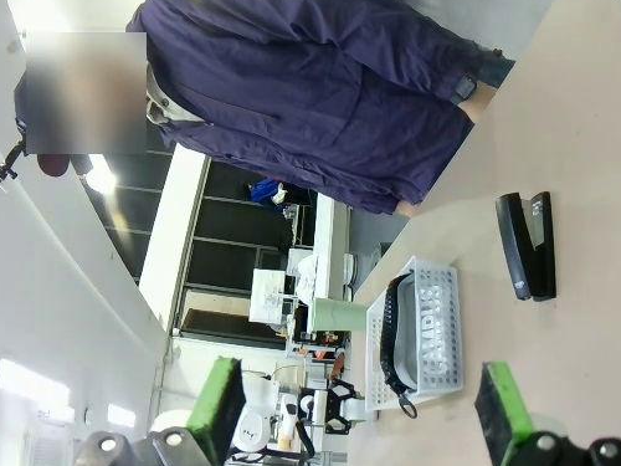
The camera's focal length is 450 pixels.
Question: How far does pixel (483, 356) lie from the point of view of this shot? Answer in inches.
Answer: 22 inches

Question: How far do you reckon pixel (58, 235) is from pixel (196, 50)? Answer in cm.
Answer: 222 centimeters

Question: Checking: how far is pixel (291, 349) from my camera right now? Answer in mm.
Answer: 4219 millimeters

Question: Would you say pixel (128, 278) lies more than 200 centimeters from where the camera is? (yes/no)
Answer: yes

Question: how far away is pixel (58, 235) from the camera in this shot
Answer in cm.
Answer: 248 centimeters

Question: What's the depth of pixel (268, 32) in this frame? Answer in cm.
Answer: 71 centimeters

